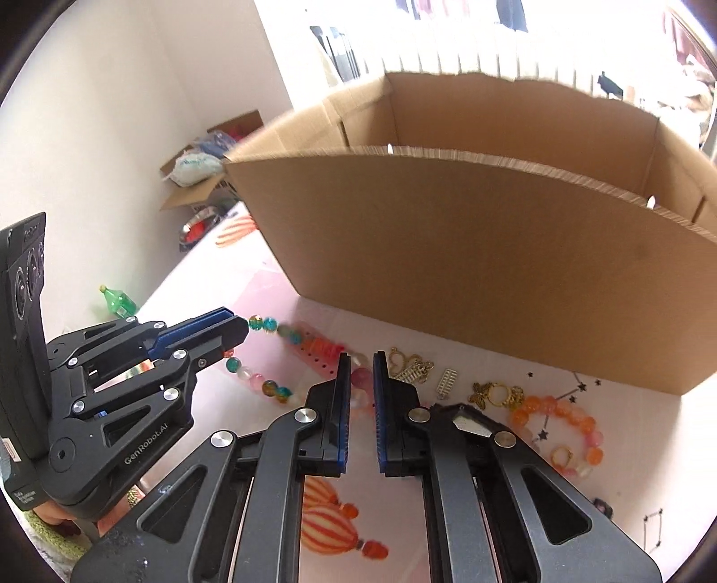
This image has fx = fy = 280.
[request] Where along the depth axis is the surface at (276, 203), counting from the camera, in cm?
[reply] 13.1 cm
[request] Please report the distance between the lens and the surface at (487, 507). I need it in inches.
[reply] 2.1 in
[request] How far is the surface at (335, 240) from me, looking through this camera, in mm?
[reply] 130 mm
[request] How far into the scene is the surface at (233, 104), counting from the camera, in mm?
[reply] 859 mm
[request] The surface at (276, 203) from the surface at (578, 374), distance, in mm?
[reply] 204 mm
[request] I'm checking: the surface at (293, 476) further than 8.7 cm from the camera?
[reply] no
